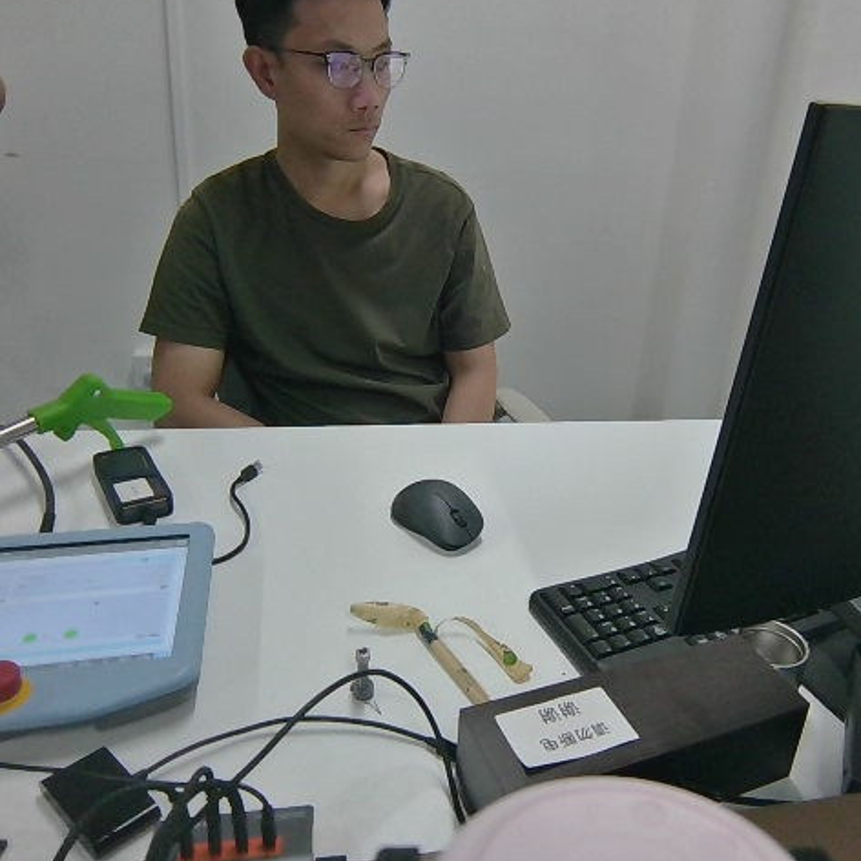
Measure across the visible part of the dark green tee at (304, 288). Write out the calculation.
Real size ≈ 49.1 cm
Edges: (152, 288), (497, 288)
Size in pixels = 497 − 152 = 345 px
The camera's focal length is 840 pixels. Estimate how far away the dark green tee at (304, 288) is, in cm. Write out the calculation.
Distance = focal length × real size ÷ size in pixels = 840 × 49.1 ÷ 345 = 119.5 cm
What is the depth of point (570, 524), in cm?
88.6
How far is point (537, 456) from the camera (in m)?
1.02
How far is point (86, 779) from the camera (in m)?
0.53
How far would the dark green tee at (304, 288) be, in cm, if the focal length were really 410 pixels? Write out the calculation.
Distance = focal length × real size ÷ size in pixels = 410 × 49.1 ÷ 345 = 58.4 cm
